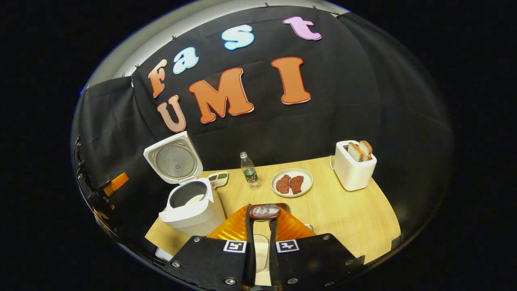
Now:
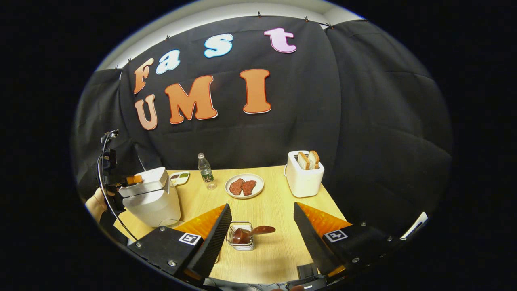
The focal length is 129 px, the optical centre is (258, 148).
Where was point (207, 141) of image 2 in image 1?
[245, 137]
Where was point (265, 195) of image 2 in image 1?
[314, 191]
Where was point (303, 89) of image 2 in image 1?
[338, 76]
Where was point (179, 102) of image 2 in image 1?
[208, 99]
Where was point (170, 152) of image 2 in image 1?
[204, 153]
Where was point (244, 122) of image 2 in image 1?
[284, 114]
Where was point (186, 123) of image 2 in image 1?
[219, 121]
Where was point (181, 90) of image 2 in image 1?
[208, 87]
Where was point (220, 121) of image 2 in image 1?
[257, 115]
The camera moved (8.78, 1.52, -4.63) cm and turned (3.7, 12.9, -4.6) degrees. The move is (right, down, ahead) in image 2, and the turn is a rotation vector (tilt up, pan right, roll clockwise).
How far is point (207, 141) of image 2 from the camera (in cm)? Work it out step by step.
In image 1: (245, 137)
Lens distortion: small
With the camera's turn undone = (245, 137) rotated by (-3.7, -12.9, 4.6) degrees = (215, 143)
Parallax in x = 215 - 207 = 8 px, too small to triangulate
Depth by eye: about 82.6 cm
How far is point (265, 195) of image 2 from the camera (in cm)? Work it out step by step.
In image 1: (314, 191)
Lens distortion: too large to triangulate
Depth by eye: about 58.4 cm
